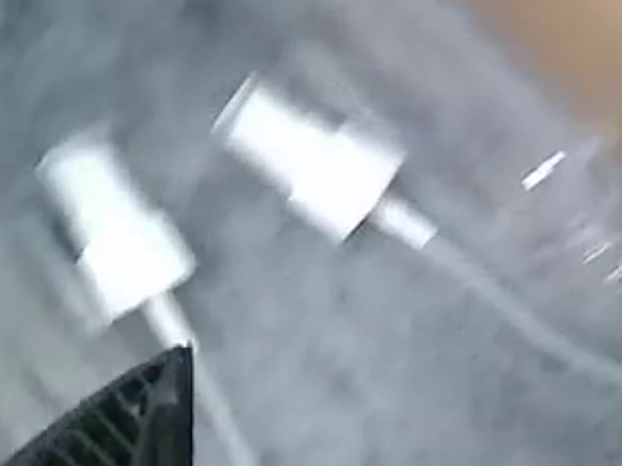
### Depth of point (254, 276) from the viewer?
Approx. 0.236m.

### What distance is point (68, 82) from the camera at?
Approx. 0.232m.

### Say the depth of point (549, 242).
Approx. 0.242m.

